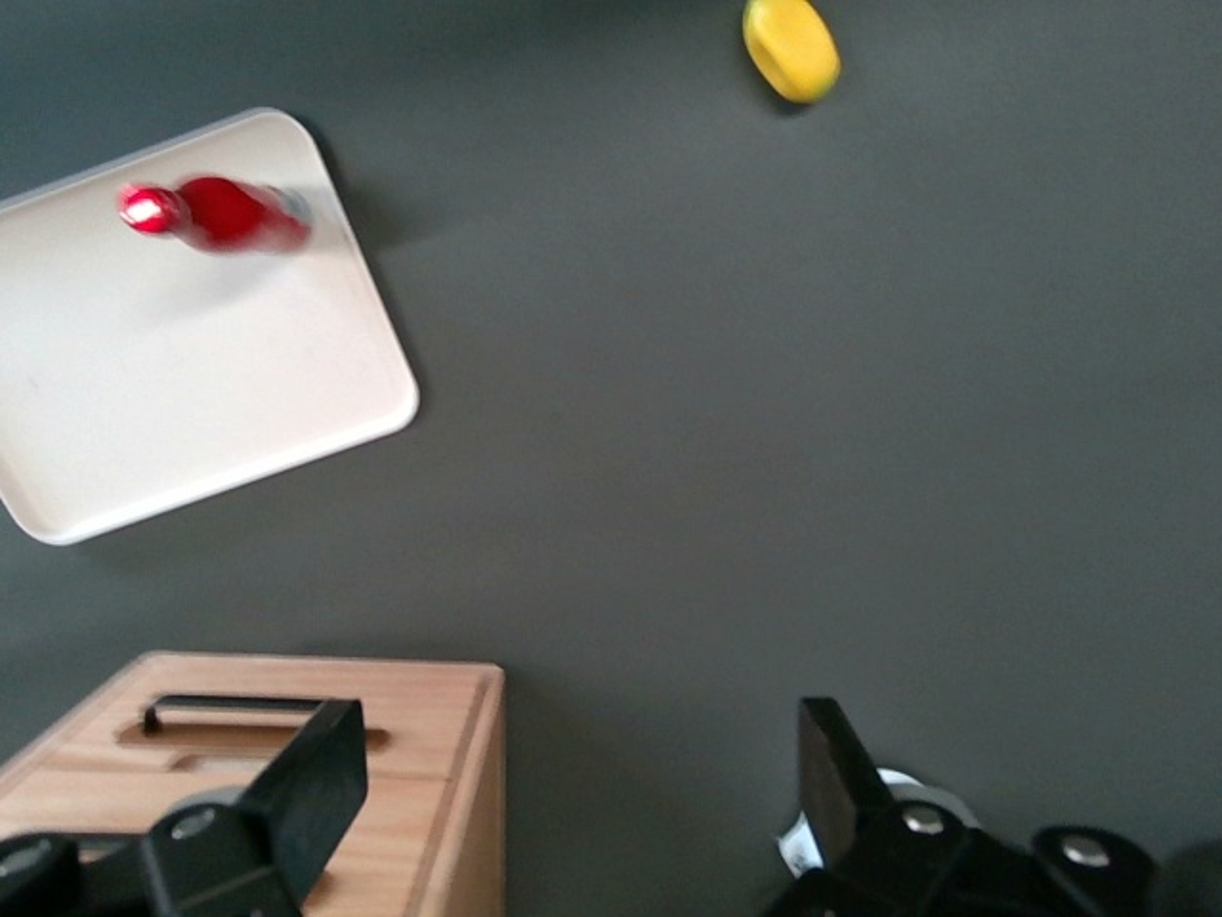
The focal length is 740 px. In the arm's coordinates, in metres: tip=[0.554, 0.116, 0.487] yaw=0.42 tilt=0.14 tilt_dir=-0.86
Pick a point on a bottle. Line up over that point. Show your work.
Bottle: pixel (218, 214)
Going straight down, the gripper lands at: (586, 379)
Error right in the picture ≈ -0.222 m
Error up in the picture ≈ 0.125 m
Picture right, in the arm's axes = (cos(yaw), sin(yaw)) = (cos(0.42), sin(0.42)) = (0.913, 0.408)
Picture up, in the arm's axes = (-sin(yaw), cos(yaw)) = (-0.408, 0.913)
Move = error right × picture right + error up × picture up = -0.222 × (0.913, 0.408) + 0.125 × (-0.408, 0.913) = (-0.254, 0.024) m
Target = tip + move = (0.554, 0.116) + (-0.254, 0.024) = (0.300, 0.140) m
Length of the move = √((-0.254)² + 0.024²) = 0.255 m
Lined up before moving (within 0.02 m)? 0.255 ≥ 0.02, so no
